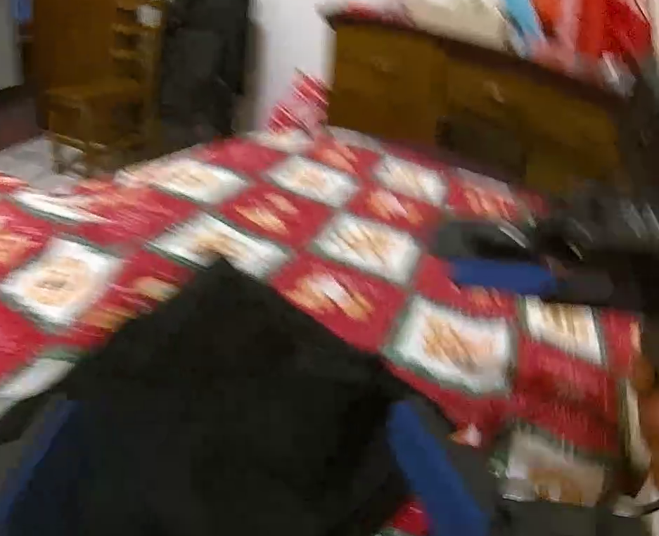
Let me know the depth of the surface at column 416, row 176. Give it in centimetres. 54.9 centimetres
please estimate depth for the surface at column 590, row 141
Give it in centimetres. 91.4 centimetres
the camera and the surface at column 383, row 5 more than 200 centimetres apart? no
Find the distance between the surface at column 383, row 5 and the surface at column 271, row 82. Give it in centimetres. 62.1 centimetres
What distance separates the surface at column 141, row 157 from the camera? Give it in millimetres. 1903 millimetres
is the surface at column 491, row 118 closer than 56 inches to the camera yes
